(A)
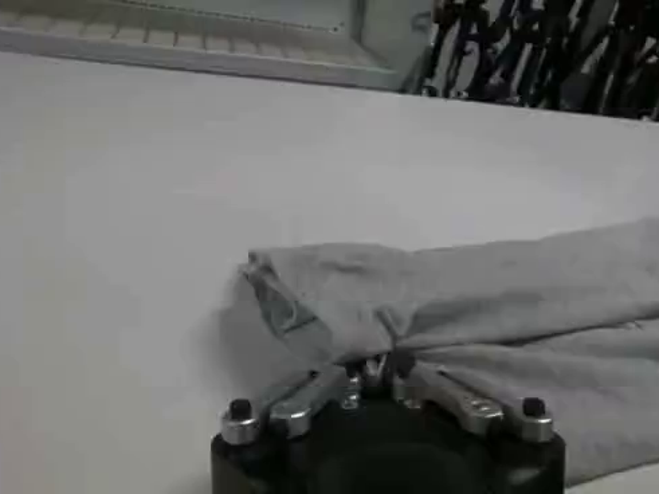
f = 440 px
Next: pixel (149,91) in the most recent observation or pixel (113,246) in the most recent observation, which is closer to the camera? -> pixel (113,246) in the most recent observation
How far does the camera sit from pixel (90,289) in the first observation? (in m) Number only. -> 0.23
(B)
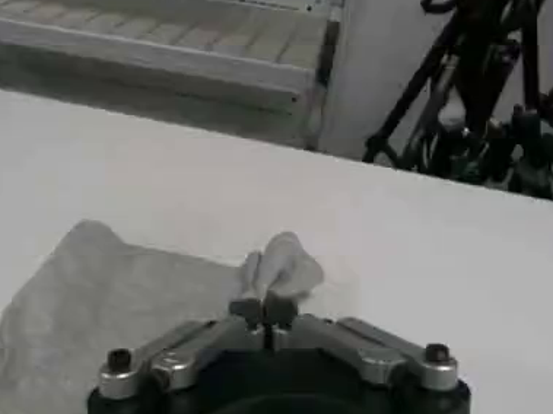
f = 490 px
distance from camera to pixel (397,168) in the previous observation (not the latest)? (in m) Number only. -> 0.40
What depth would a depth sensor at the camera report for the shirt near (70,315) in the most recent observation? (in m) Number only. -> 0.21
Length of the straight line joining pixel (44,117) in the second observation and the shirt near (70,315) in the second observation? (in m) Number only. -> 0.21
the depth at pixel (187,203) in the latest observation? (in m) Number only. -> 0.30
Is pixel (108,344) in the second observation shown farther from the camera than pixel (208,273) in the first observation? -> No.
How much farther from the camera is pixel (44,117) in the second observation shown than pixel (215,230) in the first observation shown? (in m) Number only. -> 0.08
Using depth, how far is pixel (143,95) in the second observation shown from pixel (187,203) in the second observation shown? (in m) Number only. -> 0.94
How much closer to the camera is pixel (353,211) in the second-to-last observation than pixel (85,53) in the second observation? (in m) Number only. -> 0.44
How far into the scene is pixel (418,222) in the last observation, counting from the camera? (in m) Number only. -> 0.31
